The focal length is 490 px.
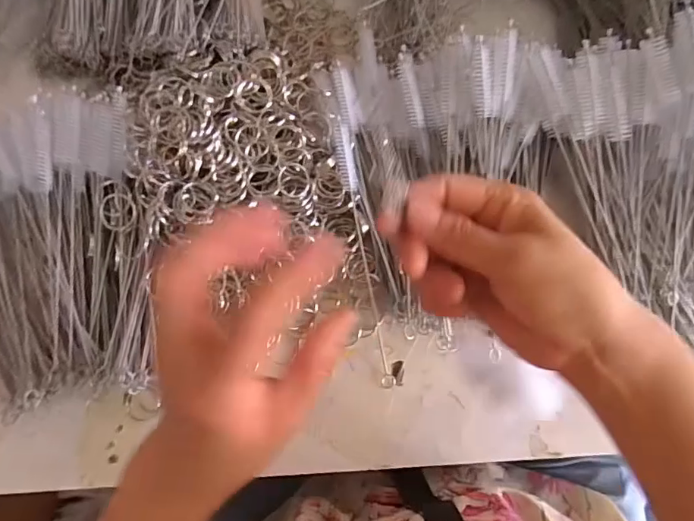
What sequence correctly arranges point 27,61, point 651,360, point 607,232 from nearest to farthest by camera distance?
point 651,360, point 607,232, point 27,61

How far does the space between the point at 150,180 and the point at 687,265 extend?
402 mm

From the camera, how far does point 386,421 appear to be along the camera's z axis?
0.360 metres

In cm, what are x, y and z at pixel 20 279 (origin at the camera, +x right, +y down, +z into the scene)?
(-22.6, 1.3, 34.1)

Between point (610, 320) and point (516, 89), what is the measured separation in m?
0.210

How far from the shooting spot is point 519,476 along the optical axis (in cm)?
39.3

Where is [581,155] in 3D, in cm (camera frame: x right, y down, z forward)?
(17.4, -7.8, 35.8)

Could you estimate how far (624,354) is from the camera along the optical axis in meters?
0.212

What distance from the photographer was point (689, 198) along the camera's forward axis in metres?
0.359

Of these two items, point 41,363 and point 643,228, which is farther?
point 643,228

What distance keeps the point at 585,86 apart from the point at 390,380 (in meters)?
0.255

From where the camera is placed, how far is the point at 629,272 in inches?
14.42

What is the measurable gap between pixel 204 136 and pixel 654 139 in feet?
1.068

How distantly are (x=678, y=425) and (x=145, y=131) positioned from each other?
36.1 cm

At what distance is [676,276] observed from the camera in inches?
14.44

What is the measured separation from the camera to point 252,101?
372 mm

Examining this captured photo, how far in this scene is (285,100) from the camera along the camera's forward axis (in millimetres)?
374

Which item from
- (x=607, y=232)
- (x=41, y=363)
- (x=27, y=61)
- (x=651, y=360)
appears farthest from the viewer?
(x=27, y=61)

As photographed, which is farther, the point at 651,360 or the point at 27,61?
the point at 27,61

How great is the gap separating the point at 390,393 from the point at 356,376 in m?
0.029

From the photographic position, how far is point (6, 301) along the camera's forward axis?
1.104ft

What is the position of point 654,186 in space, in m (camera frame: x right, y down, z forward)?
(0.231, -0.055, 0.362)

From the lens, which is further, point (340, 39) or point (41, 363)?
point (340, 39)
